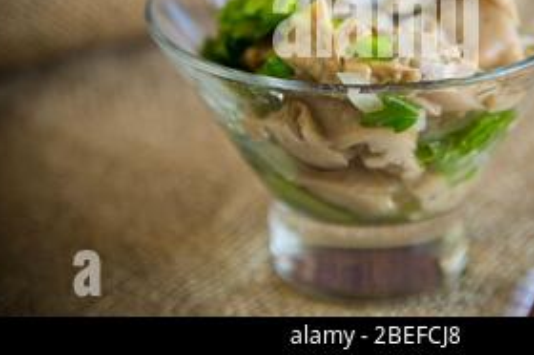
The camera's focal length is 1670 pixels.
the chopped herb at (262,6) / the clear glass bowl at (361,197) distance - 0.061 metres
